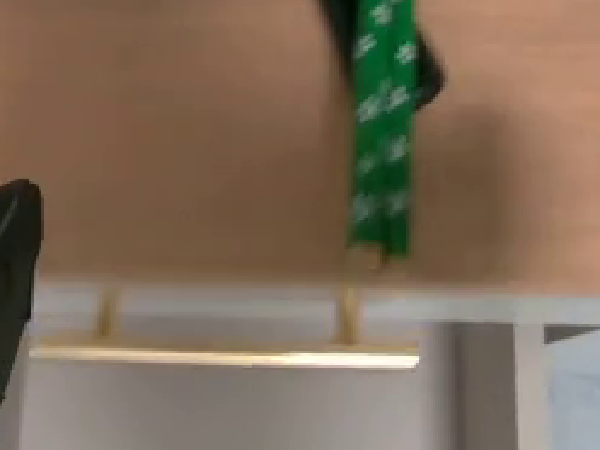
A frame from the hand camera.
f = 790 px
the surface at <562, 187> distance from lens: 193 mm
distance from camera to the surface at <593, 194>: 193 mm
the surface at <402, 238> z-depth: 188 mm
